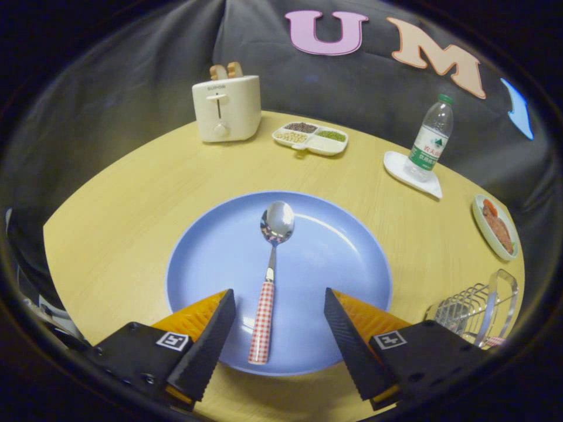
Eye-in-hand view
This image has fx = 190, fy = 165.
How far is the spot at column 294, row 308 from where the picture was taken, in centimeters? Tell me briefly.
About 15.3 cm from the camera.
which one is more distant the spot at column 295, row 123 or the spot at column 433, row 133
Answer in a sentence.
The more distant is the spot at column 295, row 123.
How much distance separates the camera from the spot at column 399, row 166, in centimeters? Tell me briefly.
Estimated at 35.6 cm.
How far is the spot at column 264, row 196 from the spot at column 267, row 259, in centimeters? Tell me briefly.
Approximately 8.9 cm.
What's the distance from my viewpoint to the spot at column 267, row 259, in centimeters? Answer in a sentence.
Its depth is about 18.8 cm.
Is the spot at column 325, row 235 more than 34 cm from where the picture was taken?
no
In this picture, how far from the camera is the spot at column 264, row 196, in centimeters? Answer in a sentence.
That's 23.1 cm.
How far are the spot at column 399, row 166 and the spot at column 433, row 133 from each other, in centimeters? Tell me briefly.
About 12.5 cm, straight-line.
